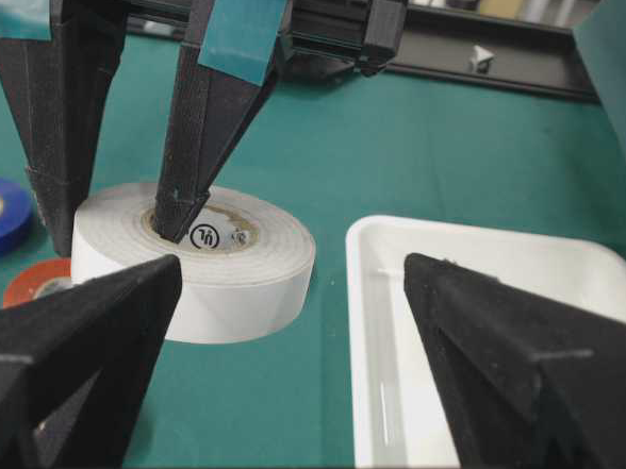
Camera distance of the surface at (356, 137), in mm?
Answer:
Roughly 664 mm
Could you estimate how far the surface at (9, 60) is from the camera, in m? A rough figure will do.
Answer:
Roughly 0.20 m
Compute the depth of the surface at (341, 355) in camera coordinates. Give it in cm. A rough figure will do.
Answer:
Roughly 46 cm
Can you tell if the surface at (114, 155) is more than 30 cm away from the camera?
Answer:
Yes
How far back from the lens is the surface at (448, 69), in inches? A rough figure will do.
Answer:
Roughly 31 in
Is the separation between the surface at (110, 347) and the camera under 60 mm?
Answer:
No
